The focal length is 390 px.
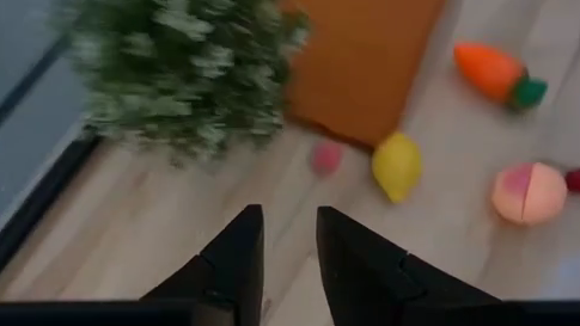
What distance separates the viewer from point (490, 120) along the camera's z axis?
15.87 inches

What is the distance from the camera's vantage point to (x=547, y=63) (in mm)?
424

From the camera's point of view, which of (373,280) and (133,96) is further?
(133,96)

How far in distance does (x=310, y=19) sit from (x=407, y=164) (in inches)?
8.05

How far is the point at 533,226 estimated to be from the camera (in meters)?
0.365

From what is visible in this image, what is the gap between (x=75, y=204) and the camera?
1.270 feet

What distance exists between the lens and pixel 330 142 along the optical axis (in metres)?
0.377

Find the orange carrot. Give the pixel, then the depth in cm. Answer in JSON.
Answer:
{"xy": [490, 72], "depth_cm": 39.2}

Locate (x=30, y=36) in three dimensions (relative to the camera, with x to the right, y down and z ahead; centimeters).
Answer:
(-112.6, -55.1, 157.3)

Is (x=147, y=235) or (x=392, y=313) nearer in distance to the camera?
(x=392, y=313)

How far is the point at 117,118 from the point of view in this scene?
0.262 meters

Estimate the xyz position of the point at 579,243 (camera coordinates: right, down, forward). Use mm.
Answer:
(252, 70, 359)

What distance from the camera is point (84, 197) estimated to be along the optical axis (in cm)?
38.9

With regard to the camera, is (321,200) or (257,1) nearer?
(257,1)

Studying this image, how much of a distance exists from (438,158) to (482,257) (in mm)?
98

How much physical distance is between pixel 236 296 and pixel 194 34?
0.605 ft

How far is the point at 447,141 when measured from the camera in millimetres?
396

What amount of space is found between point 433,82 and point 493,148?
0.089 meters
